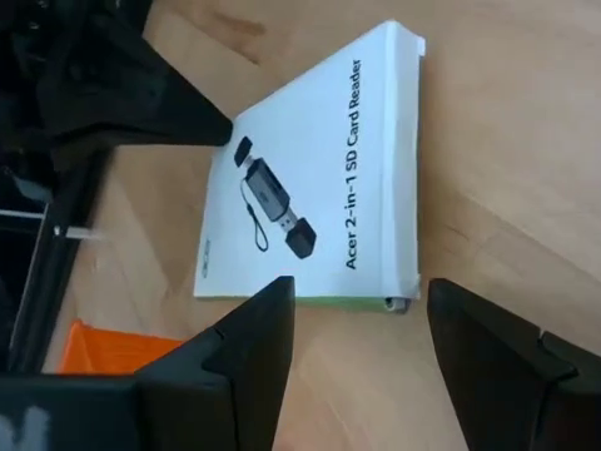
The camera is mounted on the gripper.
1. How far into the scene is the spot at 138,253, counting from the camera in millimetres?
297
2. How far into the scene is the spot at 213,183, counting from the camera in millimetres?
216
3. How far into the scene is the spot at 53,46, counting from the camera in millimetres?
161
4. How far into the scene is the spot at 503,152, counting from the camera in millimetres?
110
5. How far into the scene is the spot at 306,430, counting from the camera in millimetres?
155
